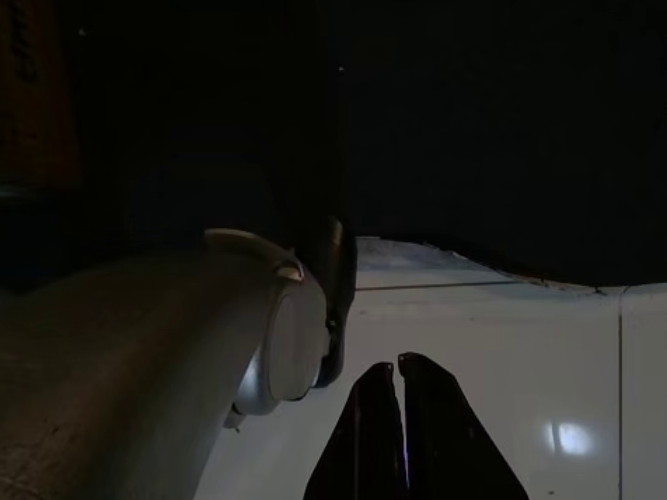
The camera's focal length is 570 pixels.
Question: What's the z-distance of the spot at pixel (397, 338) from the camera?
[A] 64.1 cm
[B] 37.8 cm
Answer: [A]

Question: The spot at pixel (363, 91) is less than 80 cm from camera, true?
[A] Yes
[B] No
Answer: [A]

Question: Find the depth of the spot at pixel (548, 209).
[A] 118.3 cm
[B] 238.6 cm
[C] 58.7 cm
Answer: [C]

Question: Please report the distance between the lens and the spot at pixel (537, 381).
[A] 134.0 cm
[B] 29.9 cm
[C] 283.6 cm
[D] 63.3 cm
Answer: [D]

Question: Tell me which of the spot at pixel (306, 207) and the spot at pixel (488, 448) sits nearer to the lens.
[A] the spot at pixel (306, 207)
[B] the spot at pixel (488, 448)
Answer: [B]

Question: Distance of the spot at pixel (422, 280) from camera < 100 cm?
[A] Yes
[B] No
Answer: [A]

